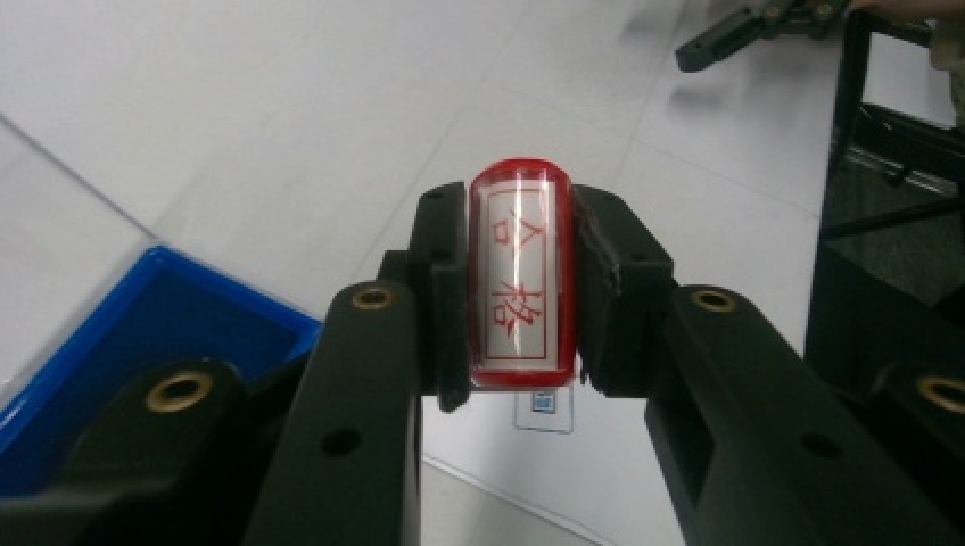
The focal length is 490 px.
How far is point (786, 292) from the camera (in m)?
0.236
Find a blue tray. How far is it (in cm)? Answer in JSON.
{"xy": [124, 342], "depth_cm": 18.5}
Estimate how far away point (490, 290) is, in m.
0.101
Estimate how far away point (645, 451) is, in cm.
19.5
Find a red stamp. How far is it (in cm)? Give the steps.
Position in the image: (522, 278)
Endpoints: (521, 160), (521, 390)
Size in pixels = 390 - 160 = 230 px
Real size ≈ 4.8 cm
Depth = focal length * real size / size in pixels = 490 * 4.8 / 230 = 10.2 cm
